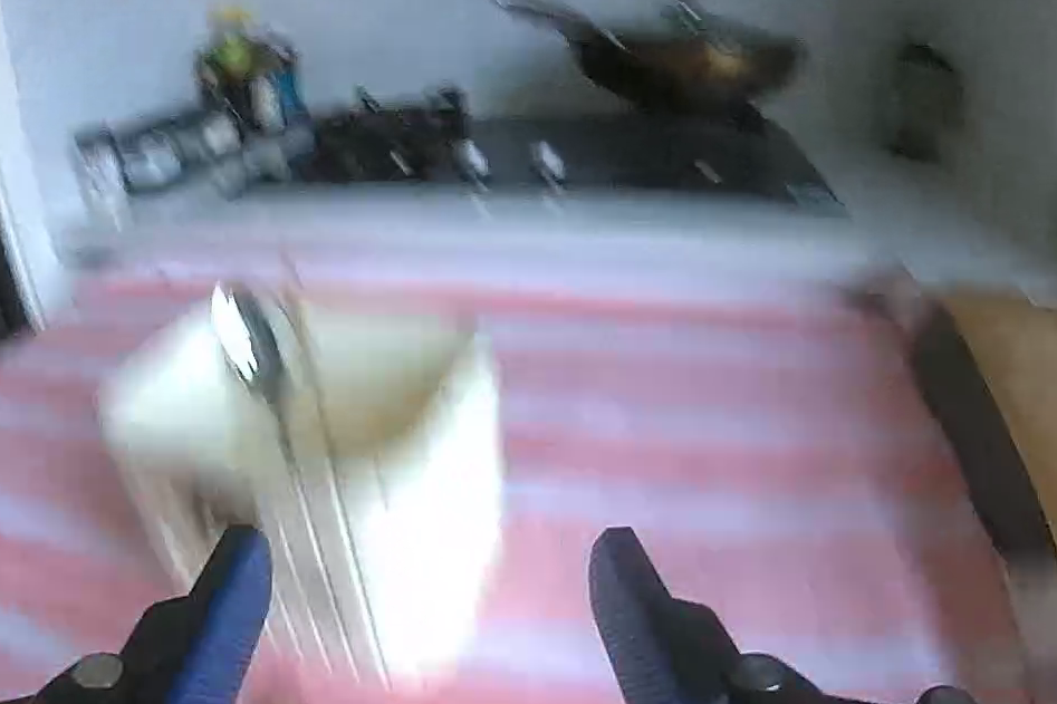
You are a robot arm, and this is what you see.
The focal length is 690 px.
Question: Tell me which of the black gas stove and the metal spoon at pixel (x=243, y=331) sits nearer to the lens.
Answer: The metal spoon.

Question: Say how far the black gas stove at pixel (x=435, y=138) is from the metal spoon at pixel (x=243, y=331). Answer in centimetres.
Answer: That's roughly 66.2 centimetres.

